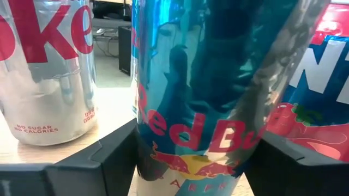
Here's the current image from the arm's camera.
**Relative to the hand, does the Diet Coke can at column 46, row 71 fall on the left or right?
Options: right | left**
left

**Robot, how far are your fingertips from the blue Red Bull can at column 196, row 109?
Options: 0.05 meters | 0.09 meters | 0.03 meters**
0.05 meters

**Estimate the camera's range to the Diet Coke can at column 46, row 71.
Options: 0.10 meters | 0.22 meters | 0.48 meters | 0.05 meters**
0.10 meters

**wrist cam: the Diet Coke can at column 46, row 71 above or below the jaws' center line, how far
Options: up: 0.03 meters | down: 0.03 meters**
up: 0.03 meters

